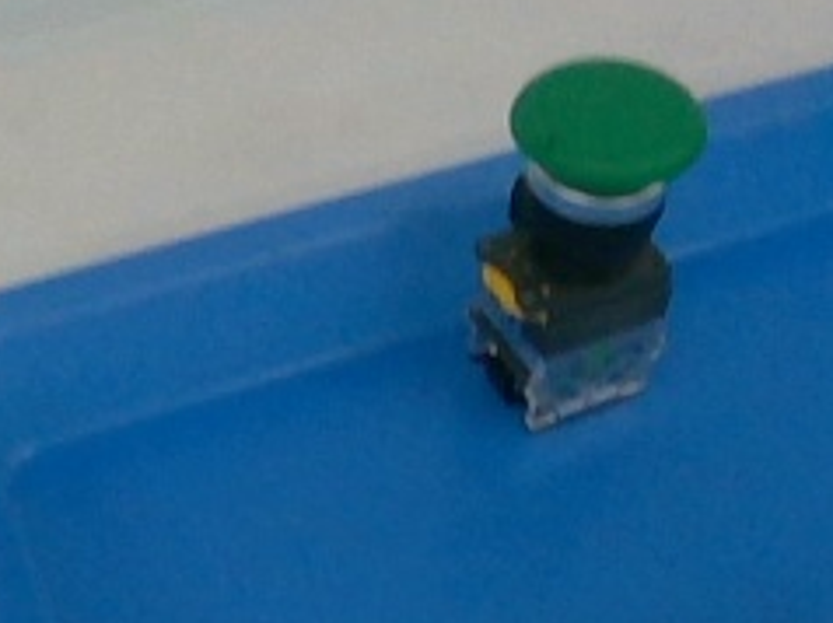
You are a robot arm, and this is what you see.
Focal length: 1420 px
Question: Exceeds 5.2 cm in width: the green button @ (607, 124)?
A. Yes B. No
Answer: B. No

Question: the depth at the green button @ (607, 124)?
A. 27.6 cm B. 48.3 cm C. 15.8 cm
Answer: A. 27.6 cm

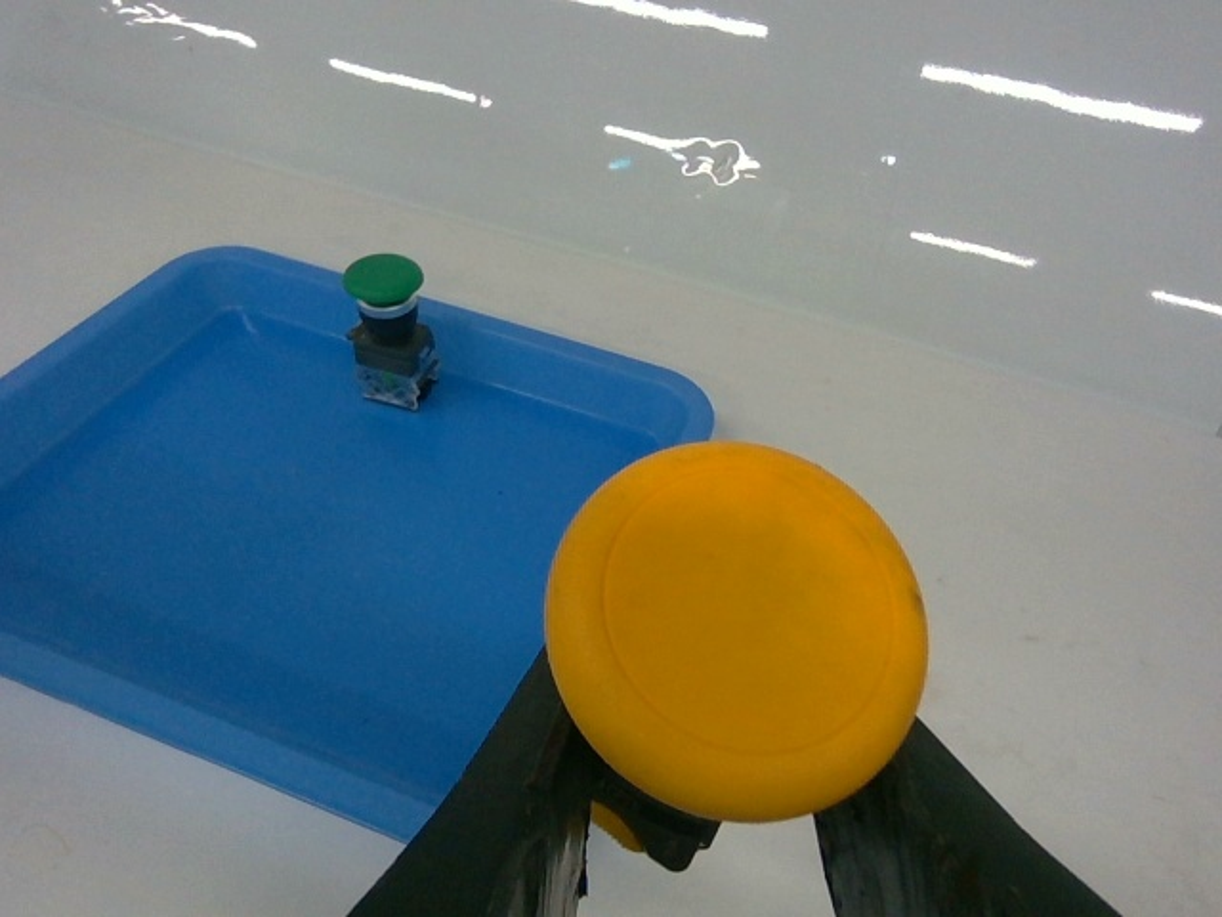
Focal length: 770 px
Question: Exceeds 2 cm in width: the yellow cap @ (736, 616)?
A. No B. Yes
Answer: B. Yes

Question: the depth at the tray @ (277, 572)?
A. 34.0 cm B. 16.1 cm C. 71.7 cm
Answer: A. 34.0 cm

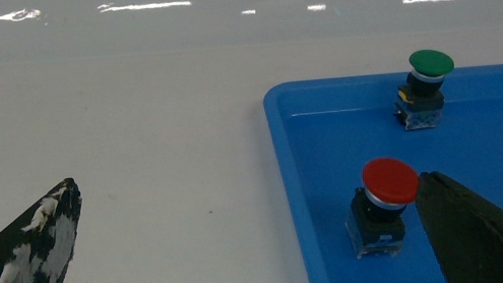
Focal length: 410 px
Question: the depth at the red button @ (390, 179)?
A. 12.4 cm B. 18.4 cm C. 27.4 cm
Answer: C. 27.4 cm

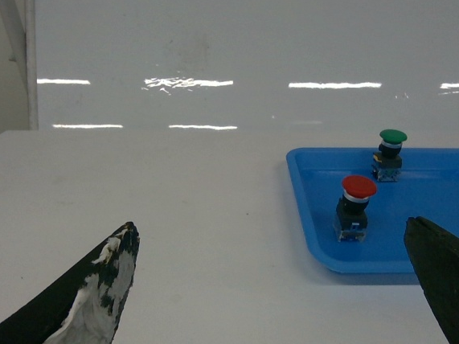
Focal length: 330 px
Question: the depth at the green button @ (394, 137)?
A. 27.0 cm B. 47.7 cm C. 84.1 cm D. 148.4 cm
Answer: B. 47.7 cm

